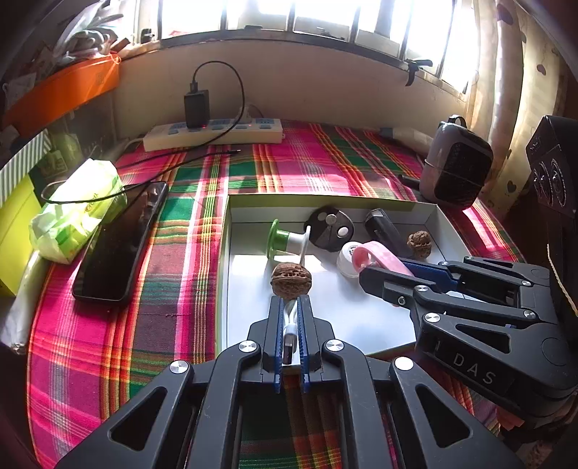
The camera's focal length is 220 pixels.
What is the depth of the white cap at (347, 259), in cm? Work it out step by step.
True size ≈ 3.0 cm
Opposite edges: (347, 276), (349, 242)
Apparent size = √((349 - 347)² + (276 - 242)²) = 34 px
Distance = focal length × true size / apparent size = 220 × 3.0 / 34 = 19.4 cm
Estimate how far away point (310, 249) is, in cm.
20.1
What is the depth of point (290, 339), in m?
0.093
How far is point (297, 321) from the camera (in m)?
0.100
